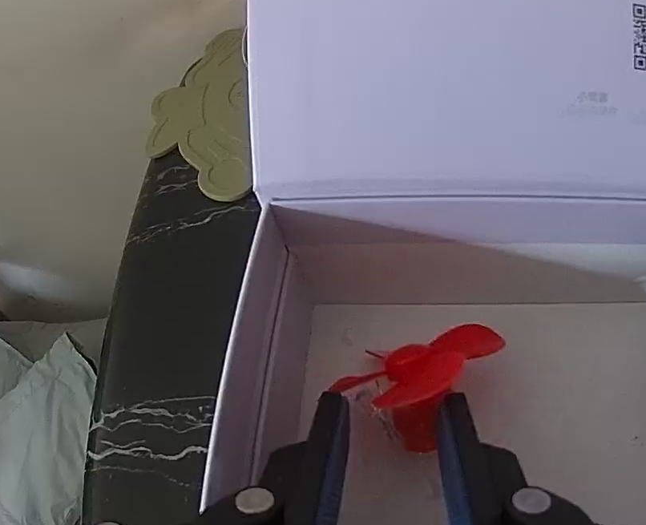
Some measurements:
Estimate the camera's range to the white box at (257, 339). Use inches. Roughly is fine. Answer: Looks like 5 in.
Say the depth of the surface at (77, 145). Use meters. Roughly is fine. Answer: The depth is 0.40 m.
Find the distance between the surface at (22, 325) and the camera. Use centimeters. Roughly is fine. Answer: Approximately 57 cm.
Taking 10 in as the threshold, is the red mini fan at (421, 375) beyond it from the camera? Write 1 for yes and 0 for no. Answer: 0
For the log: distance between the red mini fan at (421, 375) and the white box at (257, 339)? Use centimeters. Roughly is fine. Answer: ~4 cm
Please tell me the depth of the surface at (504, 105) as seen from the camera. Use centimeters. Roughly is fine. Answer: The surface at (504, 105) sits about 11 cm away.
